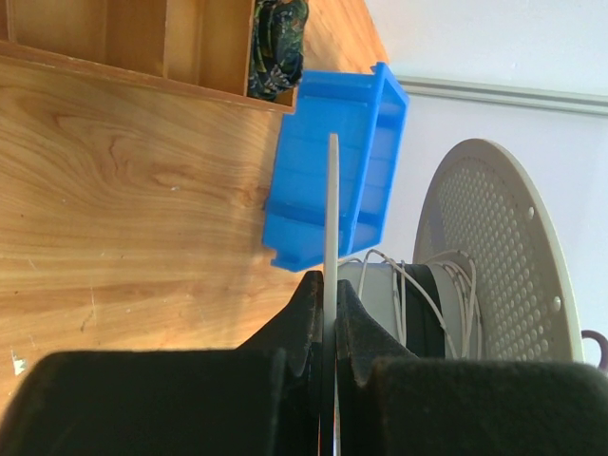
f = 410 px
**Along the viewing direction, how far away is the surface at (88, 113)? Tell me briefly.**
Roughly 26.2 centimetres.

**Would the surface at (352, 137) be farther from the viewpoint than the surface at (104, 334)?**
Yes

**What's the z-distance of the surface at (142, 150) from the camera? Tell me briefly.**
Estimated at 30.6 centimetres.

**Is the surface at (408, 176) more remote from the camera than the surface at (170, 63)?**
Yes

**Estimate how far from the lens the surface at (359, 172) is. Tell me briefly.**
Roughly 43.3 centimetres.

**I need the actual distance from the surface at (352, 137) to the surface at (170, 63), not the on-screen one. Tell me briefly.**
~20.1 centimetres

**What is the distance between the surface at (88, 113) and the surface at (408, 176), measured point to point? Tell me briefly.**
It's about 71.3 centimetres.

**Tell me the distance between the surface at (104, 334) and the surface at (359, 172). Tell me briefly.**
Around 27.6 centimetres, point to point.

